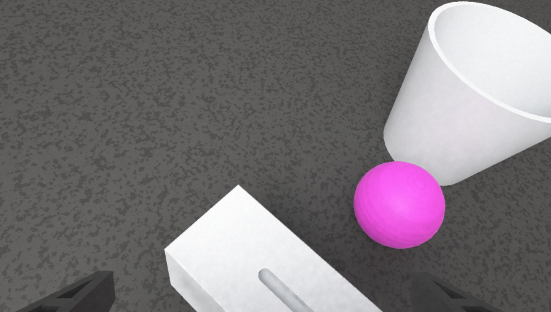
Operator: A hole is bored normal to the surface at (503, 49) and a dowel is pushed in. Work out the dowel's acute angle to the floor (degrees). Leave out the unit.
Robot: 10
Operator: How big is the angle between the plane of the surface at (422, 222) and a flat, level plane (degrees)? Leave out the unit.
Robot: 50
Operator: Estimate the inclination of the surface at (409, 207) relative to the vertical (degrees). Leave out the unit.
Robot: 54
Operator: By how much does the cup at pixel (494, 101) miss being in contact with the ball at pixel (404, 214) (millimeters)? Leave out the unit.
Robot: 17
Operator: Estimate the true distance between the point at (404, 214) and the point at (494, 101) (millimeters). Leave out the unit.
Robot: 61
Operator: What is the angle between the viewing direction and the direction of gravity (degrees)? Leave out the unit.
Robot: 36
